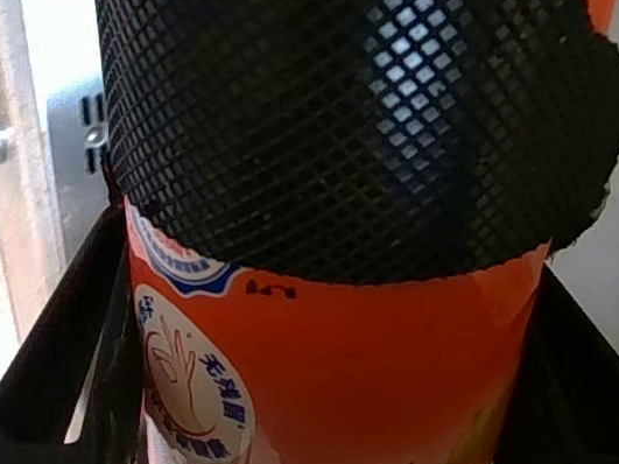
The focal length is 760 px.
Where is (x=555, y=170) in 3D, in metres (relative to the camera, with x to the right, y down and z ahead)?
(0.024, -0.006, 0.079)

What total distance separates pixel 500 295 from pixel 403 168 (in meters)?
0.022

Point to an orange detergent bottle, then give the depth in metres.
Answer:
[339,410], 0.087 metres

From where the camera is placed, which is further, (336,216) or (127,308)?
(127,308)

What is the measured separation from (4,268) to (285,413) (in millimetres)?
516

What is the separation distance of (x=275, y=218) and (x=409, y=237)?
13 millimetres

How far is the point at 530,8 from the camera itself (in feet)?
0.224

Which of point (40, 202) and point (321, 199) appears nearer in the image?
point (321, 199)

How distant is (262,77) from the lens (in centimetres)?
6.8

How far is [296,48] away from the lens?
0.067 metres

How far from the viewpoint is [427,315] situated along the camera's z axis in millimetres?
81

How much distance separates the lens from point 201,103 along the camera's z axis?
7.2cm

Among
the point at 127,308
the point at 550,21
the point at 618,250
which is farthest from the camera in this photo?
the point at 618,250

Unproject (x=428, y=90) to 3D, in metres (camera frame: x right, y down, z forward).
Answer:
(0.010, -0.012, 0.069)

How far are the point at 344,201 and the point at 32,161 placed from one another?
1.252 feet

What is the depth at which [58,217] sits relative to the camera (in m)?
0.447

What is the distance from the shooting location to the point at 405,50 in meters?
0.066

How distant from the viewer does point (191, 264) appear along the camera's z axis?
0.082m
